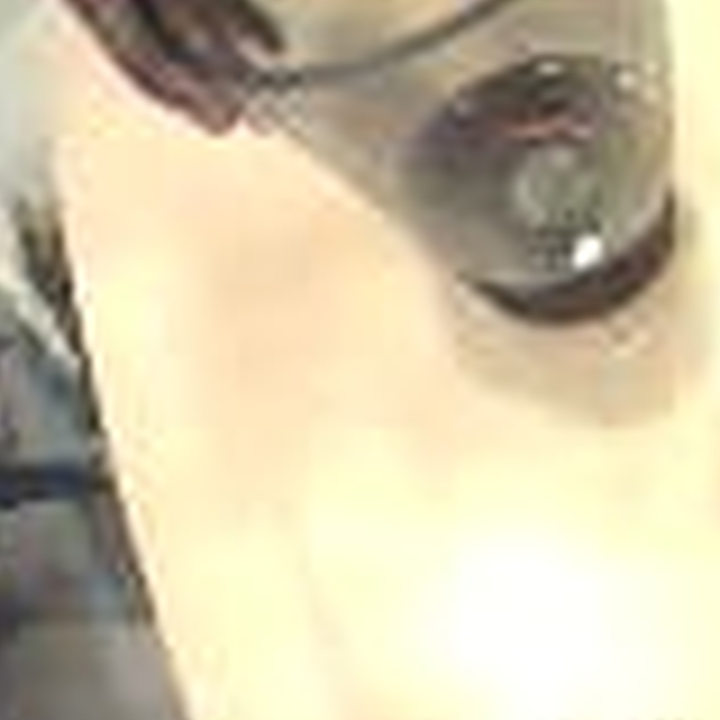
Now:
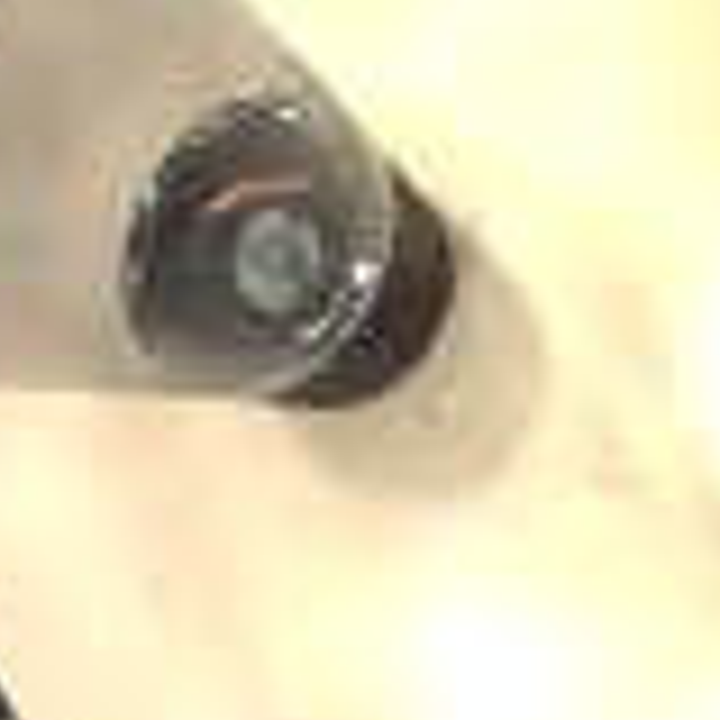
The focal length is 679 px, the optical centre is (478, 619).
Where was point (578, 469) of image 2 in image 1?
[699, 443]
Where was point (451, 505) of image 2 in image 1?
[590, 427]
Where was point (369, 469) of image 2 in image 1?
[523, 381]
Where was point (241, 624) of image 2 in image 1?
[365, 466]
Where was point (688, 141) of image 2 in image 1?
out of view
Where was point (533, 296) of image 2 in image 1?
out of view
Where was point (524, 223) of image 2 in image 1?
out of view
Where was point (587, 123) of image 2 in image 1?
out of view
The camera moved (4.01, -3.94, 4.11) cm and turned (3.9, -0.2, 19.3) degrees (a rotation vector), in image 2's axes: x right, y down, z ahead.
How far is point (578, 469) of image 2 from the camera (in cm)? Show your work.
In image 1: (699, 443)
Lens distortion: too large to triangulate
Depth by eye ≈ 30.1 cm
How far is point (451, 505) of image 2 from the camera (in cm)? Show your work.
In image 1: (590, 427)
Lens distortion: small
Corrected for the turn = (590, 427) rotated by (-3.9, 0.2, -19.3) degrees = (529, 449)
Disparity in x = 529 - 451 = 78 px
Pixels from centre = 529 - 478 = 51 px
Depth = (focal length * move right - pixels from centre * move ahead) / disparity = (679 * 4.01 - 51 * 4.11) / 78 = (2722.79 - 209.61) / 78 = 2513.18 / 78 = 32.2 cm
